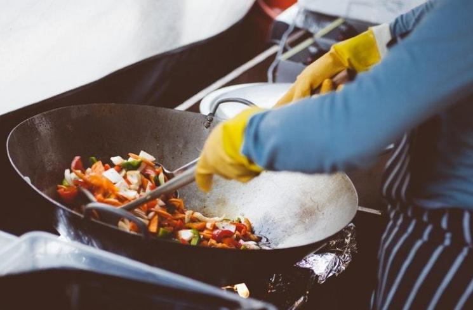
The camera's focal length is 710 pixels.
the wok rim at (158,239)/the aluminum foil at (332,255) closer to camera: wok rim
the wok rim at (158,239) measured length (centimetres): 45.7
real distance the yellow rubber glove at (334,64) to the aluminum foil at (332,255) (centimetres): 32.0
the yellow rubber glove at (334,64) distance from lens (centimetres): 111.3
